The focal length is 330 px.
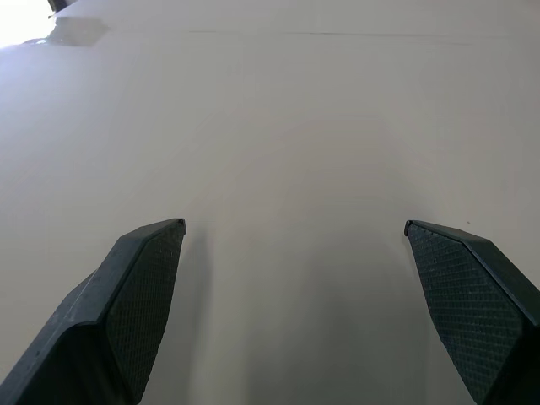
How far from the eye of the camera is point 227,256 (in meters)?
0.115

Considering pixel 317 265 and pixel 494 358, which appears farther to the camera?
pixel 317 265

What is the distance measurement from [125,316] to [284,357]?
48 millimetres

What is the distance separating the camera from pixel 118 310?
6.0cm

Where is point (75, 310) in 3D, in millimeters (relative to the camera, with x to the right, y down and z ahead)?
(-34, 19, 58)

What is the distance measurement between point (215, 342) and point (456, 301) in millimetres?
64

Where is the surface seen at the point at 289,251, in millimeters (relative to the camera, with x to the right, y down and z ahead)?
(7, 16, 115)

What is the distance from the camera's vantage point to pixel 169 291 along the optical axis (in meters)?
0.085

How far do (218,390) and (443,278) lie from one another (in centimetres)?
6.4

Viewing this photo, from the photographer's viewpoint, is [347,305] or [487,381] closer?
[487,381]

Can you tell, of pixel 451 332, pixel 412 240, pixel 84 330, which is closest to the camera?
pixel 84 330

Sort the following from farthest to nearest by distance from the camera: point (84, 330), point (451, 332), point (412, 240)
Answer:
1. point (412, 240)
2. point (451, 332)
3. point (84, 330)

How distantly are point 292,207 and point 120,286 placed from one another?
7.7cm

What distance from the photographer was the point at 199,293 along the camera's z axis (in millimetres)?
106

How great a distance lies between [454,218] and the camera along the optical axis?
0.398 ft

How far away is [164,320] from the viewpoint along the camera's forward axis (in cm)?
8.1

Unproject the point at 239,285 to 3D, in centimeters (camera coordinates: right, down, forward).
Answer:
(-1.0, 2.7, 10.7)

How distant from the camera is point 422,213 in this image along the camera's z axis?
0.405ft

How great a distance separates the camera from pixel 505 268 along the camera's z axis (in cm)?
6.7

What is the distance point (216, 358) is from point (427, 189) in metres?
0.100

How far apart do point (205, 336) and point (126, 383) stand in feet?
0.117

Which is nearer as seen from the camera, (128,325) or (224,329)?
(128,325)

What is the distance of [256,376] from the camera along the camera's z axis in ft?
0.292
